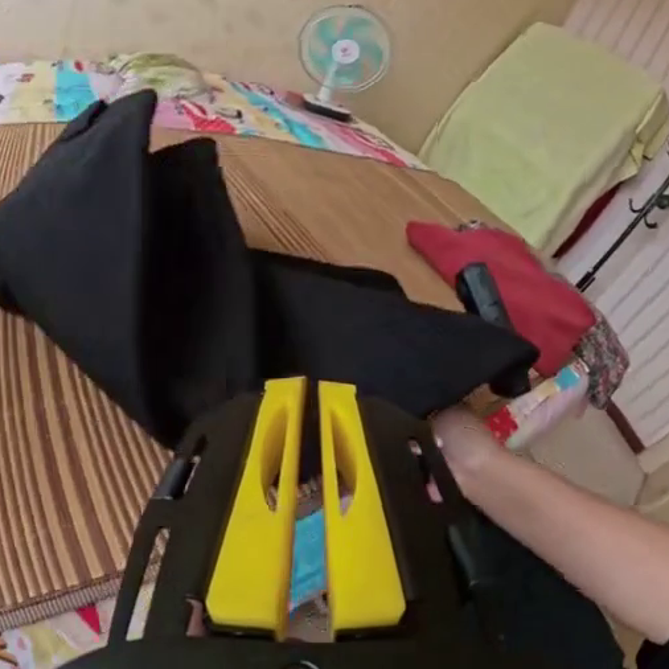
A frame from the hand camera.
- Is the spot at [94, 411] in front of the spot at [512, 205], as seen from the camera? (yes/no)
- yes
- how far away is the spot at [94, 411] from the spot at [582, 456]
- ~224 cm
- Estimate the true distance between the spot at [627, 395] and the spot at [512, 205].
- ~151 cm
